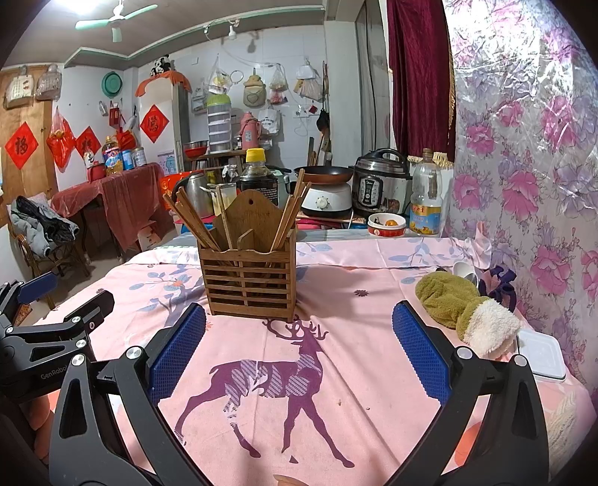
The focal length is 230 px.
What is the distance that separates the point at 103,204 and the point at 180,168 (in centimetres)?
106.3

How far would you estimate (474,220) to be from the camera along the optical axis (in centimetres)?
51.4

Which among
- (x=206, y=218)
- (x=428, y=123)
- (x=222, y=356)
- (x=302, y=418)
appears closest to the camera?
(x=302, y=418)

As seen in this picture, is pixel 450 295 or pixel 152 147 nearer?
pixel 450 295

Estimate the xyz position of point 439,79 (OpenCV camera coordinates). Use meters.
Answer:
(0.419, -0.479, 0.467)

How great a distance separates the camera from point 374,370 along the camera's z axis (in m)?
0.23

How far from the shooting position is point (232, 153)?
1988 millimetres

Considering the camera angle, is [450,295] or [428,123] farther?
[428,123]

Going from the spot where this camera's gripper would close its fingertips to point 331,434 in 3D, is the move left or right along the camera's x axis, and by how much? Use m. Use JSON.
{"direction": "right", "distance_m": 0.029}

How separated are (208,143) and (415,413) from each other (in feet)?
7.79

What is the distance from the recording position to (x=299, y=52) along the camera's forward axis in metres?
1.83

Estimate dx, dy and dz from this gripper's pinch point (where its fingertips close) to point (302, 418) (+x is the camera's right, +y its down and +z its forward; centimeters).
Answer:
(0.1, 14.4, 5.2)

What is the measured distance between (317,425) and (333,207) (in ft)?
2.59

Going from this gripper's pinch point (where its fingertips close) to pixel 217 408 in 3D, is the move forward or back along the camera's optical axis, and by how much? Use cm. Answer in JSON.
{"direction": "forward", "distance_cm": 5.9}

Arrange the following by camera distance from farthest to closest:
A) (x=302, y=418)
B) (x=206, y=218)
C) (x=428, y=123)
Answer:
(x=206, y=218) > (x=428, y=123) > (x=302, y=418)

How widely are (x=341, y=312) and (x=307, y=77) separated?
2381 millimetres

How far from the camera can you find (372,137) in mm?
2027

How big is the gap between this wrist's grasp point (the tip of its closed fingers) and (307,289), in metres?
0.30

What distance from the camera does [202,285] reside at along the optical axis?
44.9cm

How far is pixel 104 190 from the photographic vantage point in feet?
3.84

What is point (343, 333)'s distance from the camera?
0.30 metres

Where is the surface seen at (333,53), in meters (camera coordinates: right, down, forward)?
(0.332, -1.805, 1.685)

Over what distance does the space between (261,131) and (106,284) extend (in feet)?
6.37

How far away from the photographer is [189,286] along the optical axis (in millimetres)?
442

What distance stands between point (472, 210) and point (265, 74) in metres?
2.36

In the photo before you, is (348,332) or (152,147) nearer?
(348,332)

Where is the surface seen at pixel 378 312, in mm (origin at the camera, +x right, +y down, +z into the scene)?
(127, 119, 345)
